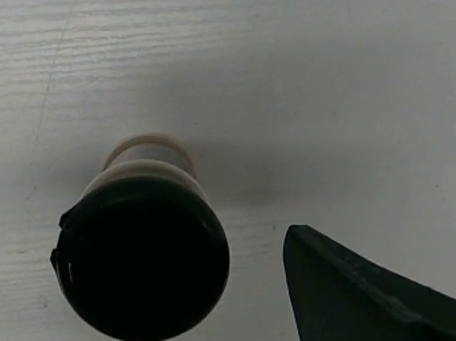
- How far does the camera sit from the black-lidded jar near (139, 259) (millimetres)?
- approx. 116 mm
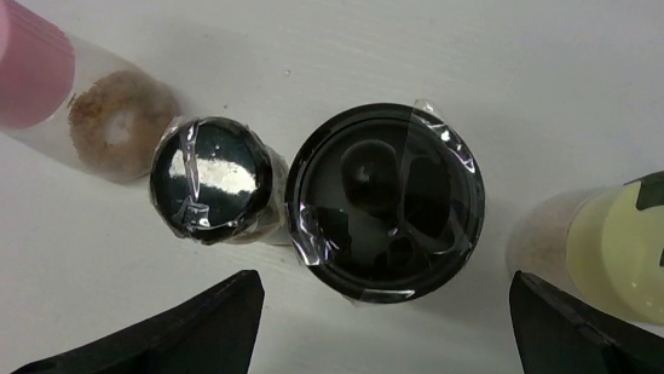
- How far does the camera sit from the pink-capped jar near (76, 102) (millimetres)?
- approx. 196 mm
